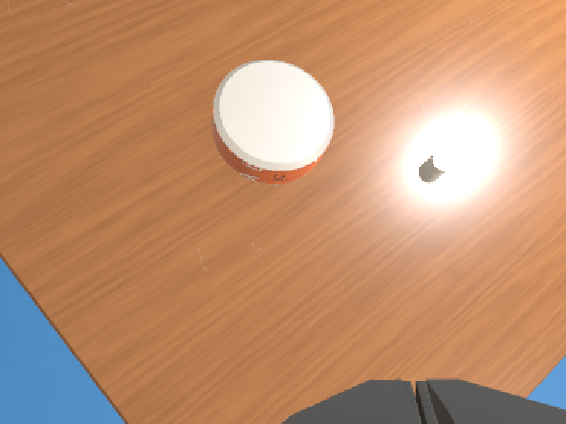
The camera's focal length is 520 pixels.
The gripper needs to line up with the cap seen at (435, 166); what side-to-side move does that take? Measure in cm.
right by 5.0 cm
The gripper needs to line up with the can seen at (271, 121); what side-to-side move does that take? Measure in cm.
left by 6.9 cm
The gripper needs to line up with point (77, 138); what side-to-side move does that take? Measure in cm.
left by 19.9 cm
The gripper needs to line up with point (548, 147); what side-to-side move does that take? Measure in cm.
right by 16.3 cm
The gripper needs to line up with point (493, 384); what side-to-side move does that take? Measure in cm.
right by 9.4 cm
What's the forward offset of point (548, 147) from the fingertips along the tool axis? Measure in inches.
14.8 in
